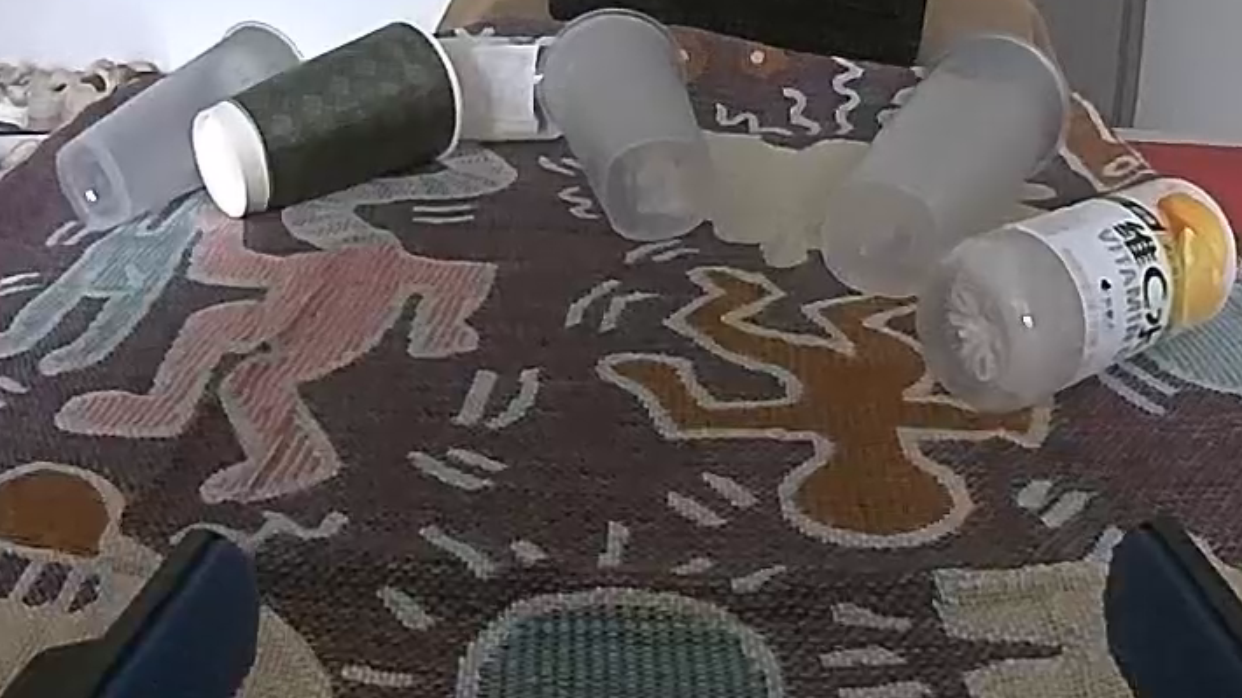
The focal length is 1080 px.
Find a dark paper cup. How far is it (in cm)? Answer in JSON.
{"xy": [371, 107], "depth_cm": 56.4}
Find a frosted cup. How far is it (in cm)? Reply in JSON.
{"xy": [983, 116], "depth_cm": 50.4}
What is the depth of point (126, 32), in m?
2.00
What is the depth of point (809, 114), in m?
0.70
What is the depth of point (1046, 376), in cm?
34.8
